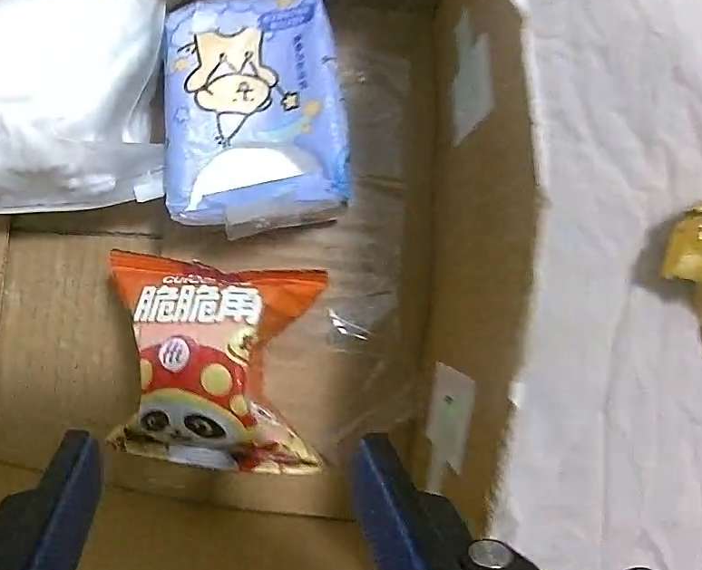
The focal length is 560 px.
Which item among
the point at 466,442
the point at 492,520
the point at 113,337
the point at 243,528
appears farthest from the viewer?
the point at 113,337

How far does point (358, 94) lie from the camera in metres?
0.24

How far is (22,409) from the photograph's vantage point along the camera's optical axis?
0.23 meters

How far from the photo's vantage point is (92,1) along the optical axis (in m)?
0.19

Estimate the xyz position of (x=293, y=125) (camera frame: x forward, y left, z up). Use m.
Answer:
(0.203, 0.020, 0.060)

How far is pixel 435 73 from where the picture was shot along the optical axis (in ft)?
0.78

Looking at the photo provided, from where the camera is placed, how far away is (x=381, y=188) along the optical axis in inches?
9.36

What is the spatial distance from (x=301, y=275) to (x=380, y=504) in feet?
0.38

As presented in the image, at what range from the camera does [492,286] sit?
0.16 metres

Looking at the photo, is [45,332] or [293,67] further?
[45,332]

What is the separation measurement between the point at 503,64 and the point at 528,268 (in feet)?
0.21

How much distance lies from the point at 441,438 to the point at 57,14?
0.22 m

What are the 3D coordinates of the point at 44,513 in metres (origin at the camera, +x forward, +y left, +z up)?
(0.076, 0.048, -0.038)

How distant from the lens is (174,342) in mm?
180

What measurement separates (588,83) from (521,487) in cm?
19.4

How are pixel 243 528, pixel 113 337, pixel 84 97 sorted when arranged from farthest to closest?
pixel 113 337, pixel 243 528, pixel 84 97

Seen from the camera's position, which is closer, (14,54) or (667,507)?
(14,54)

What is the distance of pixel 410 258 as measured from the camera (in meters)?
0.24

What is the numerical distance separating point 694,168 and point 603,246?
0.08 meters

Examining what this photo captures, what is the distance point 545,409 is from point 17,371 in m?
0.25

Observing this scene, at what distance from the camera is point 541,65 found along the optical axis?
0.25 metres

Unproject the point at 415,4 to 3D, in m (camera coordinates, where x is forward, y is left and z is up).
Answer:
(0.233, -0.035, 0.127)

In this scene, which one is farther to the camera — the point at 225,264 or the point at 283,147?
the point at 225,264
